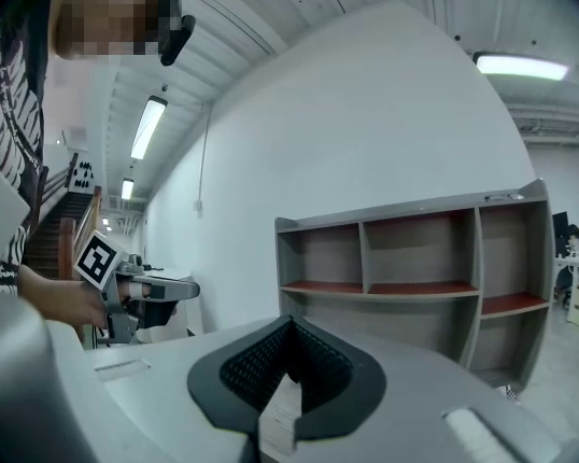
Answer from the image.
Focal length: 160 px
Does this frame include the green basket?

no

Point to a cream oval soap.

I can't see the cream oval soap here.

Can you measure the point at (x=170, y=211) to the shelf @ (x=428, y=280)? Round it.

101 in

